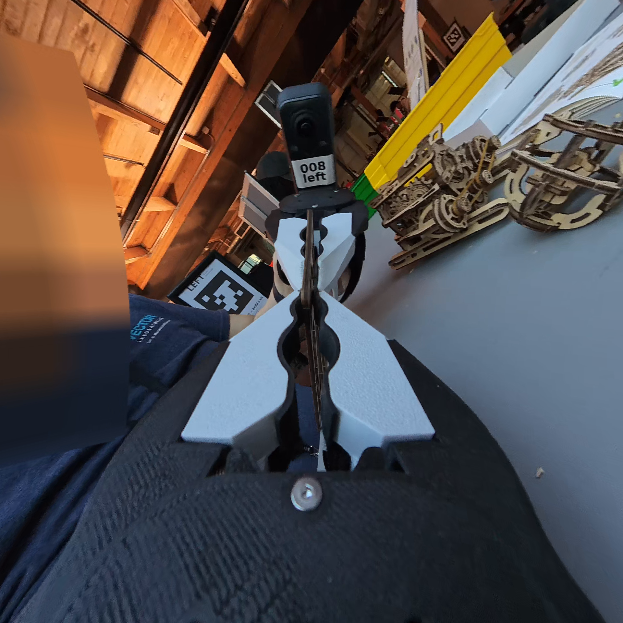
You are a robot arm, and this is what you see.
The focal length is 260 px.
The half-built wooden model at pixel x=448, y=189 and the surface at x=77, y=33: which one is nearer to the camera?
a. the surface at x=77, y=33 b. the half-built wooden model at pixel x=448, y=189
b
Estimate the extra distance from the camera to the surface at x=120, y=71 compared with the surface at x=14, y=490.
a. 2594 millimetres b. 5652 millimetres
a
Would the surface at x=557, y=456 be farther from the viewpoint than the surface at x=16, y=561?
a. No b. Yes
a
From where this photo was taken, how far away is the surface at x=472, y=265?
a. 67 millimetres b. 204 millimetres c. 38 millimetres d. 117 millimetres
b
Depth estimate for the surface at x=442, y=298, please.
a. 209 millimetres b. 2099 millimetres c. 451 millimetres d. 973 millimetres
a
